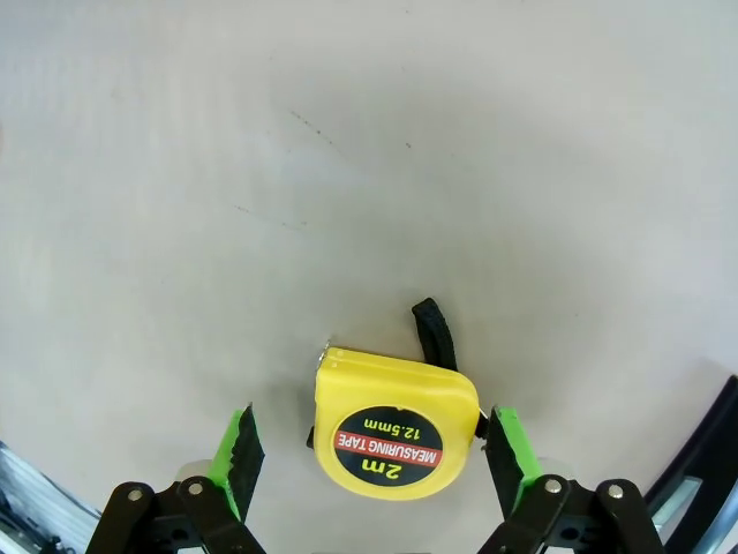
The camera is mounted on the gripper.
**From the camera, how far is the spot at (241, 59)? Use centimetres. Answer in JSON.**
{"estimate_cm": 12.3}

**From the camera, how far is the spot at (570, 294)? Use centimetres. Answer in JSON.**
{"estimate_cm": 14.3}

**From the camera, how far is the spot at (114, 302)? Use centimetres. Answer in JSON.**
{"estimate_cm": 15.8}

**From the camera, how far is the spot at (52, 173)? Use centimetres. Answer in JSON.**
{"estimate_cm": 14.0}

